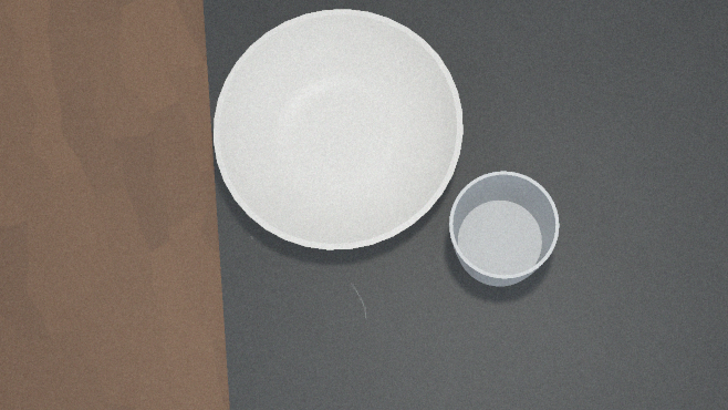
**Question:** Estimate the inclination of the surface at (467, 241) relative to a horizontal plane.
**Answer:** 0 deg

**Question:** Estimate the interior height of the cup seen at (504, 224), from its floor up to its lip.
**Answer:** 1.7 in

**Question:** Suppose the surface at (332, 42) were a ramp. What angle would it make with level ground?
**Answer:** 47 deg

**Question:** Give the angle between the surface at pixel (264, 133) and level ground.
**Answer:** 35 deg

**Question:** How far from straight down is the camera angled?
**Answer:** 14 deg

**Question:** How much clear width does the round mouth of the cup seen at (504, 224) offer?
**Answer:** 2.0 in

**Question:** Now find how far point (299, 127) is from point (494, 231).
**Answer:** 4.7 in

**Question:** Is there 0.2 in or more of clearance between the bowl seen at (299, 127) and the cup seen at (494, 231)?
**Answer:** Yep

